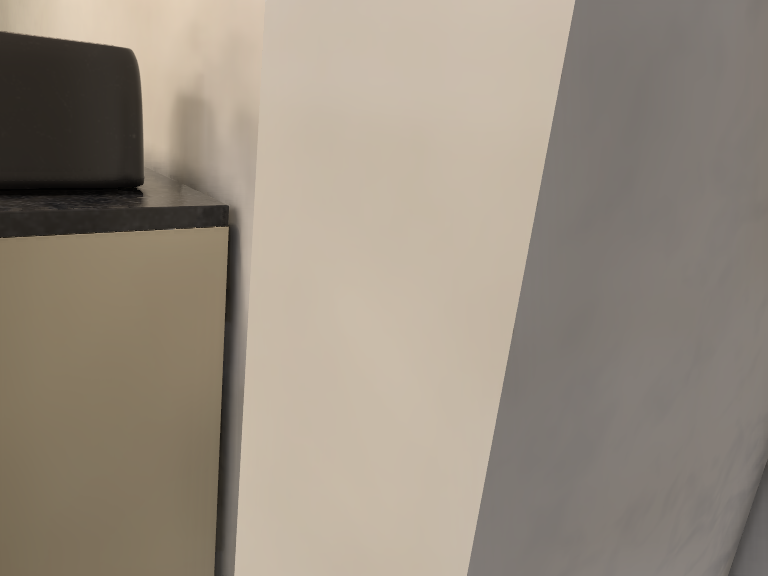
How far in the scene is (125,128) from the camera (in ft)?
2.827

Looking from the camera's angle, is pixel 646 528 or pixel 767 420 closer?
pixel 646 528

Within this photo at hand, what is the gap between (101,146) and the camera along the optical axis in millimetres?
845

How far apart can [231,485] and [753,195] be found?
922mm

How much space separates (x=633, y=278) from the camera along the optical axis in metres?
0.213

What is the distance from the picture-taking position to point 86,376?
82.8 centimetres

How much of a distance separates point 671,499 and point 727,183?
0.155 meters

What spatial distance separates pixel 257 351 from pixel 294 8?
14.8 centimetres

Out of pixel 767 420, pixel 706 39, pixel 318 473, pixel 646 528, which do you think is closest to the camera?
pixel 706 39

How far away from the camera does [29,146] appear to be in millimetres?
792

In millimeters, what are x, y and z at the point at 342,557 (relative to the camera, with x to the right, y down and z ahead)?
(-17, 110, 259)

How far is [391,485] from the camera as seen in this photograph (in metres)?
0.229

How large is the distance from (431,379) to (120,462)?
82.0cm

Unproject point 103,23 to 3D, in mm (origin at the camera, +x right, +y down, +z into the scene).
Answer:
(-548, -516, 1246)

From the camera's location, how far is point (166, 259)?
2.785 feet

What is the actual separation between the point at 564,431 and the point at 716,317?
4.07 inches

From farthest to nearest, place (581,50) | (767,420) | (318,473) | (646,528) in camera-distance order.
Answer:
(767,420)
(646,528)
(318,473)
(581,50)

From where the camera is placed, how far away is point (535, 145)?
166 mm

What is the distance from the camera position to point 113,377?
0.852m

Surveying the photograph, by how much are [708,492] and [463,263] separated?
23.9 cm

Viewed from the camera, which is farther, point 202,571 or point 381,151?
point 202,571

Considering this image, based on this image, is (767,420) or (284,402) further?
(767,420)

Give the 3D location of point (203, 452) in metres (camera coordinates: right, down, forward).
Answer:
(-0.278, 0.253, 0.982)
